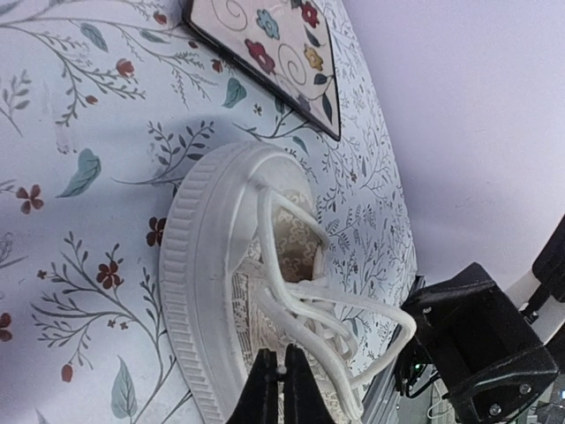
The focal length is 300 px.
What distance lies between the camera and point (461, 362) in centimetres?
15.3

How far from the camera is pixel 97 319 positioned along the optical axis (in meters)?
0.111

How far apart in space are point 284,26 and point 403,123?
0.404 metres

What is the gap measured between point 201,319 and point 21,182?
3.84 inches

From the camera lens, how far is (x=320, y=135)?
12.33 inches

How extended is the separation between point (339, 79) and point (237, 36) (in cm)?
23.1

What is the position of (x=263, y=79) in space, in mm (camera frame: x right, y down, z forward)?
(-13, -97, 214)

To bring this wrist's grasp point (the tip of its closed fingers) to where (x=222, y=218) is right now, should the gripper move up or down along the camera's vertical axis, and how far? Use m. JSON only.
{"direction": "up", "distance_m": 0.047}

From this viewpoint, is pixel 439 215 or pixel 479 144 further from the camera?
pixel 439 215

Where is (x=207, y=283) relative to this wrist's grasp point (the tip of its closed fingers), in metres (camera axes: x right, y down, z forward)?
(-0.030, -0.020, 0.026)

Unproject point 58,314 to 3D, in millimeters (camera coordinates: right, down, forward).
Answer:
(-93, 45, 97)

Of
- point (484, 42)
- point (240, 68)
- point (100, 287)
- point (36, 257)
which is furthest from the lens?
point (484, 42)

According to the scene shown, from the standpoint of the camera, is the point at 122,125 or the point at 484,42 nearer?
the point at 122,125

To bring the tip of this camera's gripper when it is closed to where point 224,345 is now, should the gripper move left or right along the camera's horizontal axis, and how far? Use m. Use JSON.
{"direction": "left", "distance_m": 0.023}

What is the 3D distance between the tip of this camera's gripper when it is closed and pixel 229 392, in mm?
42

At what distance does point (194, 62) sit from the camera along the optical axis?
18.3cm

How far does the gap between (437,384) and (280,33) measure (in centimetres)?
90.4

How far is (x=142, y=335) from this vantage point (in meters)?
0.127

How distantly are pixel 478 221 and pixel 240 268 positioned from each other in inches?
24.50

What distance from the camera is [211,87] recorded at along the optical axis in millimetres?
194

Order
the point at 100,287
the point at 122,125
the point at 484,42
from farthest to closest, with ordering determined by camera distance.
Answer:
the point at 484,42, the point at 122,125, the point at 100,287

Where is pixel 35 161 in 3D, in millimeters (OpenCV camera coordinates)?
(-105, -20, 99)

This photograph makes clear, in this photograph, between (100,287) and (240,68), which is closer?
(100,287)

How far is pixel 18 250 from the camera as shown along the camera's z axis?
0.290 ft

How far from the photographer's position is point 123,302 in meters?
0.124

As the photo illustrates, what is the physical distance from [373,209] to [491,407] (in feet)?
1.055

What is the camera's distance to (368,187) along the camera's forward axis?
41.4cm
